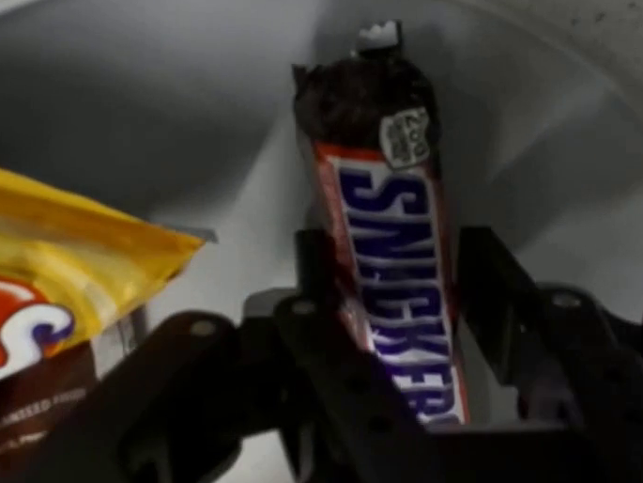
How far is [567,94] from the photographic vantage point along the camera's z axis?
0.514ft

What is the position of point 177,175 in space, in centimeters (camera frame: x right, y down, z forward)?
(-3.5, -1.6, 16.2)

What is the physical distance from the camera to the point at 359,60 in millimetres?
141

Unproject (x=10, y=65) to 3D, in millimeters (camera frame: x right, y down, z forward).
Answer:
(-68, -38, 143)

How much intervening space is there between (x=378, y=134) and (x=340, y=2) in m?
0.032

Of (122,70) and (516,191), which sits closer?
(122,70)

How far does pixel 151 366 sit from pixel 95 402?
0.037 feet

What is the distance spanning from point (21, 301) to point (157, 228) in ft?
0.092

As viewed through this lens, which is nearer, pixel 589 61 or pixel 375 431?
pixel 375 431

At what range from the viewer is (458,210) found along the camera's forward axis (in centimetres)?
17.6

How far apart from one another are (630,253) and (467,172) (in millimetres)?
48

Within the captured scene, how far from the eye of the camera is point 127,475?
0.090 m

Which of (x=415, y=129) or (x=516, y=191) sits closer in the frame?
(x=415, y=129)

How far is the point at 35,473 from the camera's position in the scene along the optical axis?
0.086 meters

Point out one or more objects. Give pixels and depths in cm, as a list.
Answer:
- chocolate bar [383, 197]: 13.9 cm
- plate [191, 56]: 14.7 cm

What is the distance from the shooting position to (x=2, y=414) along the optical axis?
0.148 meters

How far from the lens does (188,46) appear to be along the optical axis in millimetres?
146

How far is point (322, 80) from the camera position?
0.457ft
